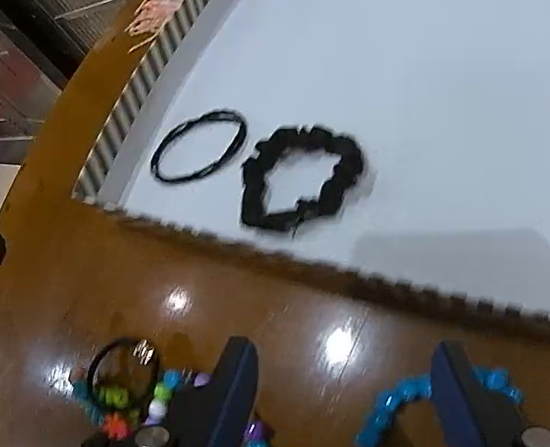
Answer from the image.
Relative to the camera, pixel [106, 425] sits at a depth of 0.21 m.
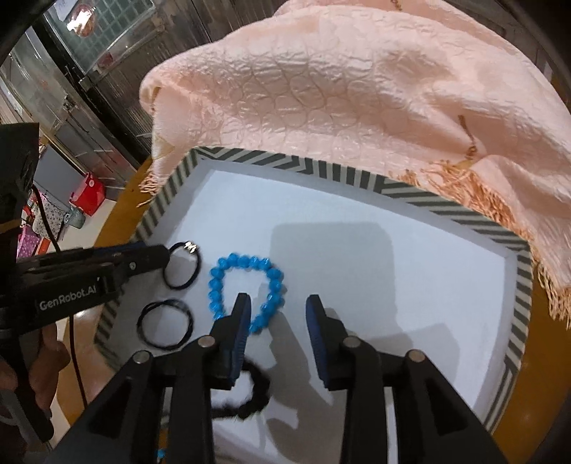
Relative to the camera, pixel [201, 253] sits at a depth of 0.19 m.
